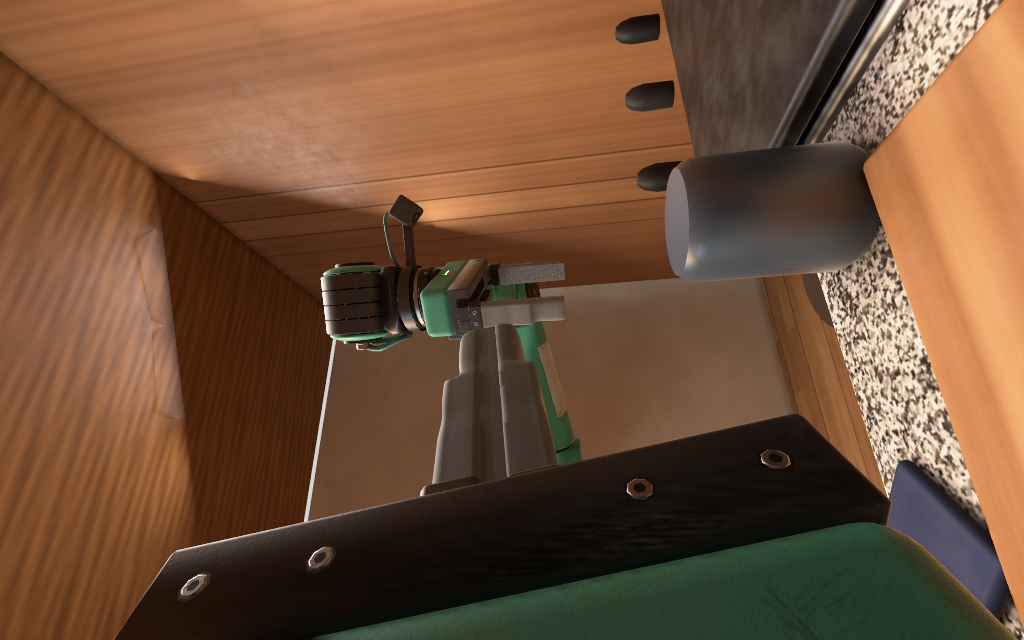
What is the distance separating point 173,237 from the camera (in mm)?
1935

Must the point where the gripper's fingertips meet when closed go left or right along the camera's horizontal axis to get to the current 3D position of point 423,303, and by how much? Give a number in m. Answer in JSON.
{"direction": "left", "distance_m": 0.075}

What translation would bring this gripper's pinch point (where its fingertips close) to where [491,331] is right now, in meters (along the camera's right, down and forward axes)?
(0.000, -0.007, -0.009)

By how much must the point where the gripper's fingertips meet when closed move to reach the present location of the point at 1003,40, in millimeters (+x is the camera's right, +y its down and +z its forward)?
(249, -149, 57)

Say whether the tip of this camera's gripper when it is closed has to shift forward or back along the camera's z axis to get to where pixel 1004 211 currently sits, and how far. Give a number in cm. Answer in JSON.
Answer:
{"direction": "forward", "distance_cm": 6.3}

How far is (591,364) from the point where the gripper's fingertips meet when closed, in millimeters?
2715

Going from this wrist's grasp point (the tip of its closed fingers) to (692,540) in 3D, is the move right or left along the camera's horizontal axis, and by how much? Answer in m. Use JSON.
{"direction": "right", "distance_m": 0.030}

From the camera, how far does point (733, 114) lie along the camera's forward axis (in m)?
0.53

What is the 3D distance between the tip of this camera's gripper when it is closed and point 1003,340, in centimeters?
26.9

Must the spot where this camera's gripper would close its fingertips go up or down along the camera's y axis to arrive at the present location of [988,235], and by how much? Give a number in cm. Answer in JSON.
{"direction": "up", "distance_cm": 5.5}

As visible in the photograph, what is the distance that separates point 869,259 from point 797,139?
142mm

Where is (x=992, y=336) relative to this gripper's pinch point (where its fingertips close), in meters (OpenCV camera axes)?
(0.261, -0.002, 0.074)

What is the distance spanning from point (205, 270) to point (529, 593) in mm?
2496

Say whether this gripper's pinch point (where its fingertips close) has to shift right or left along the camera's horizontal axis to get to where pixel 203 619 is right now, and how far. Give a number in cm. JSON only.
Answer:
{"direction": "left", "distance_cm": 3.8}

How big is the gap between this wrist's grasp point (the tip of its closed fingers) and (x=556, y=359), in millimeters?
2729

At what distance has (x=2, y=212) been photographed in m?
1.36

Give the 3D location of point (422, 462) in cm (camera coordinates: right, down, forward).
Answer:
(-54.6, 86.9, 274.6)

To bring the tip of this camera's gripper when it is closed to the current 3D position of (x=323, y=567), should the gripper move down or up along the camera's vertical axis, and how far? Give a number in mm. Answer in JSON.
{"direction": "down", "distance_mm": 27}

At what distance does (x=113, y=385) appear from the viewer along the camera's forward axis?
1.64 m

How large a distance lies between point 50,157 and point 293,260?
109.5cm
